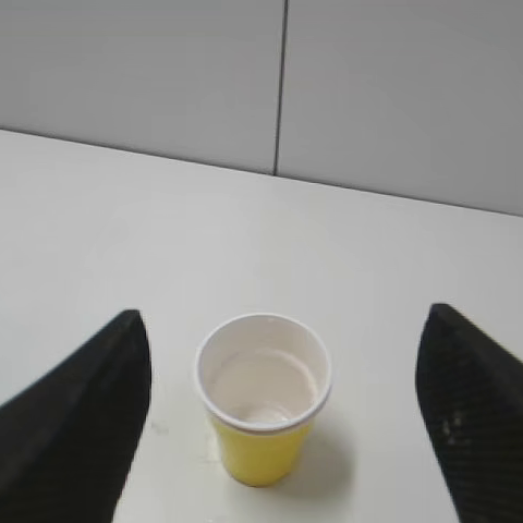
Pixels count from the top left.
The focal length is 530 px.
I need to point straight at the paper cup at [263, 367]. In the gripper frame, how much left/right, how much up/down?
left by 0.5 inches, down by 5.0 inches

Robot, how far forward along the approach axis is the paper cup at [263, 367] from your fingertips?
6.3 inches

